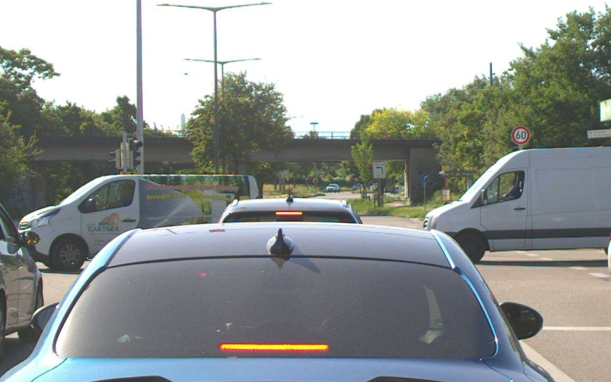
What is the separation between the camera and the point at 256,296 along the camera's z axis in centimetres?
499

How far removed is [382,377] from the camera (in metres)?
4.87

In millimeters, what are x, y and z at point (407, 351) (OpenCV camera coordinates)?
(277, 430, 4984)

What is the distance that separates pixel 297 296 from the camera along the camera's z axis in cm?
505

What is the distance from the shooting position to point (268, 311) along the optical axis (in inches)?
188

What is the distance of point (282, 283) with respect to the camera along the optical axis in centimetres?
477

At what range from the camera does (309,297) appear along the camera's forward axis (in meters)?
5.19

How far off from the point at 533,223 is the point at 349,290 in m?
36.7

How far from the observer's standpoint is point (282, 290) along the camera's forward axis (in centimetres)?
508

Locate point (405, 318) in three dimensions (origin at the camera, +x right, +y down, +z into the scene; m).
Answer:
(0.28, 0.35, 5.15)

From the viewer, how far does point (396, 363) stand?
15.8 feet

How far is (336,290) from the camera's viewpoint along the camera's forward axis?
5.12 metres

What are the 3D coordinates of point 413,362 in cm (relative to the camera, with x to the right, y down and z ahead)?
(28, 45, 483)
